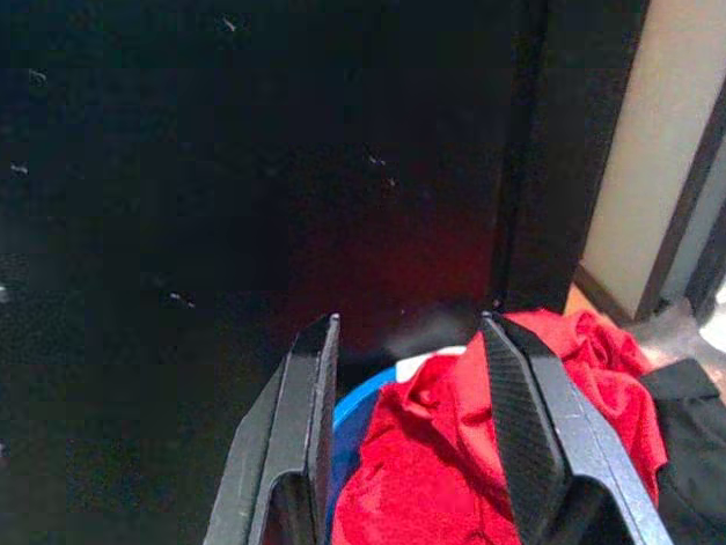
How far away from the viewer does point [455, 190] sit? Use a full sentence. Point [455, 190] lies at roughly 38.1 centimeters from the camera.
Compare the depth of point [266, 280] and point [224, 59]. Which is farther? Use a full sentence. Given point [266, 280] and point [224, 59], the farther one from the lens is point [266, 280].
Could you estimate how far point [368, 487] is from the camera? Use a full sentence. The image puts point [368, 487] at a depth of 38.5 centimeters.
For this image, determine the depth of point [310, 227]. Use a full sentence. The distance between the lens and point [310, 227] is 34.1 centimeters.
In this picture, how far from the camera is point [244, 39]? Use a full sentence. Point [244, 39] sits 25.9 centimeters from the camera.
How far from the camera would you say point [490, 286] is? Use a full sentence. The depth of point [490, 286] is 45.8 centimeters.
